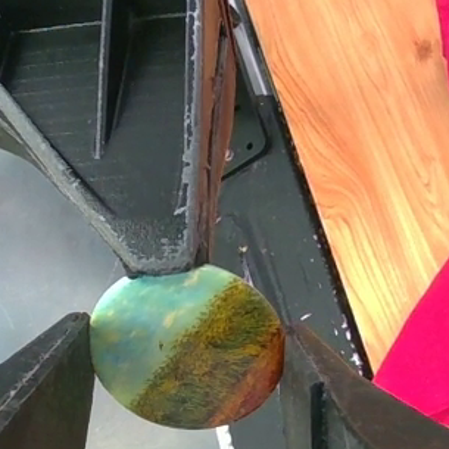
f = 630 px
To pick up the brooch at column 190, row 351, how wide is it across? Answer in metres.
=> 0.041 metres
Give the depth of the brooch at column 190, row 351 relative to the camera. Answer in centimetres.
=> 13.4 centimetres
